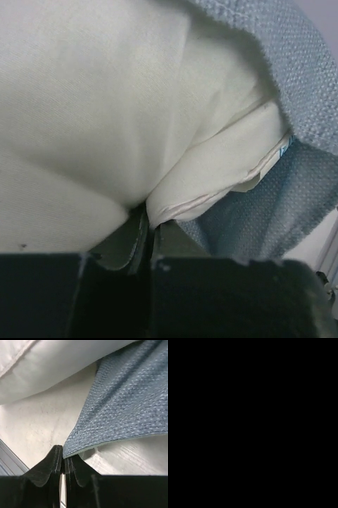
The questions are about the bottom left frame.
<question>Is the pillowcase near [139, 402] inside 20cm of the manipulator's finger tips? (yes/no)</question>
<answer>Yes</answer>
